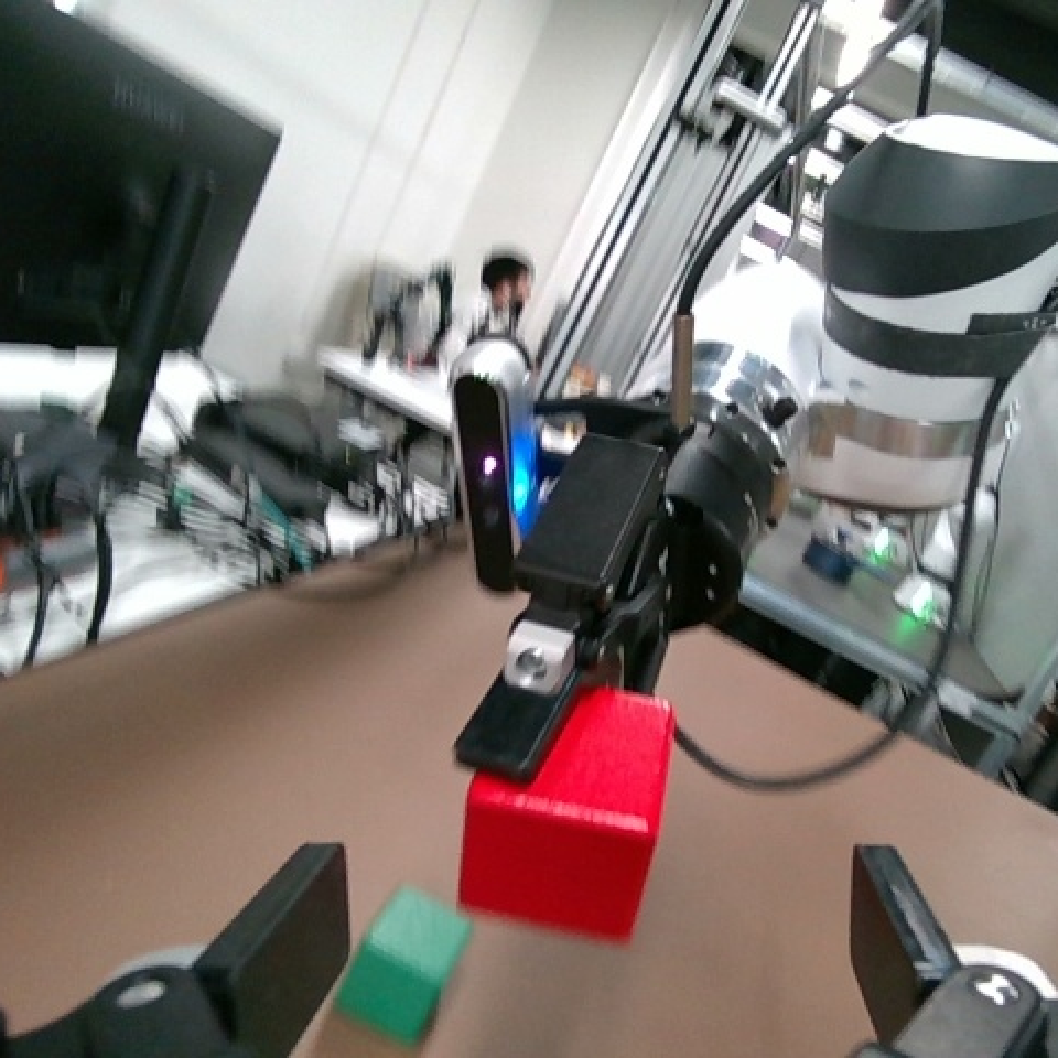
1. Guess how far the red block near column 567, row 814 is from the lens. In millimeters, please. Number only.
265
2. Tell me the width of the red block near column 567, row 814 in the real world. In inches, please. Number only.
2.4
